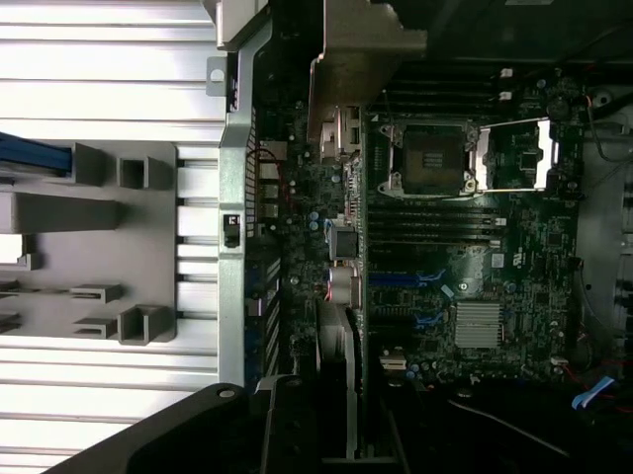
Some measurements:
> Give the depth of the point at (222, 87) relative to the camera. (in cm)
24.2 cm, roughly.
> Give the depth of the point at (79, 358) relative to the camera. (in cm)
41.9 cm, roughly.
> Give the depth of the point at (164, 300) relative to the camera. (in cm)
40.7 cm, roughly.
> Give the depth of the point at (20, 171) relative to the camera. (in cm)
32.3 cm, roughly.
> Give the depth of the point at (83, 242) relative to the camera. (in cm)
40.5 cm, roughly.
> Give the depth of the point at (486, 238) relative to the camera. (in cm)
37.3 cm, roughly.
